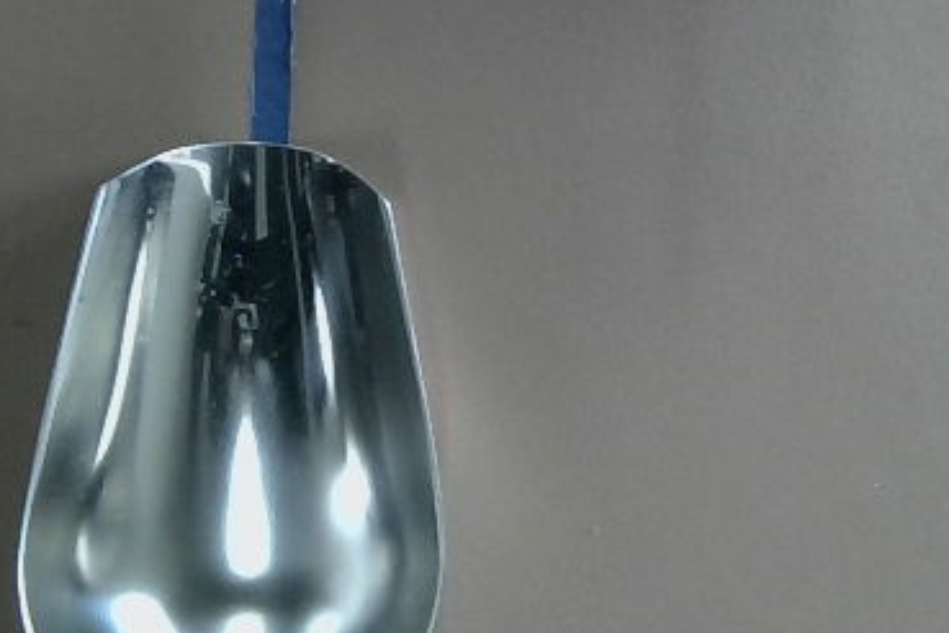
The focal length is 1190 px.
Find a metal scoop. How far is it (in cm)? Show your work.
Location: (230, 536)
Edge pixels: (24, 530), (438, 530)
Size in pixels = 438 - 24 = 414 px
Actual size ~ 9.7 cm
Depth = focal length * actual size / size in pixels = 1190 * 9.7 / 414 = 27.9 cm
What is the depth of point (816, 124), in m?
0.303
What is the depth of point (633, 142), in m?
0.304
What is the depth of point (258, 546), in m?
0.284
